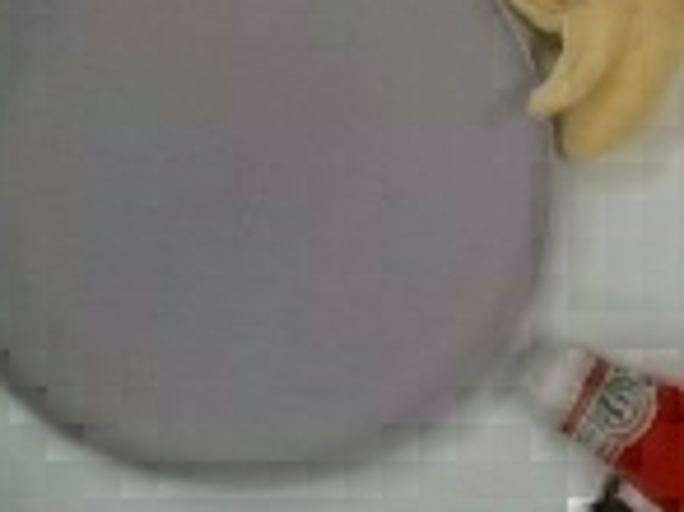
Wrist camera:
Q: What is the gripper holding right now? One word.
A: Nothing
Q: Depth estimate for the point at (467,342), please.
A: 22.6 inches.
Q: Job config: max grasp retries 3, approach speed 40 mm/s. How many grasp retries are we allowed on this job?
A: Up to 3 grasp retries are allowed.
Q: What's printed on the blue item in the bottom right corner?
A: It's red, with a pale round emblem.
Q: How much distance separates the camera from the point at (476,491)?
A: 22.8 inches.
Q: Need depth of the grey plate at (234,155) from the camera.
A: 22.9 inches.
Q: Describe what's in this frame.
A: A blurry close view of a large round grey surface on a pale tiled-looking background, with something yellow and banana-like at the top right and a red item with a whitish end at the bottom right.
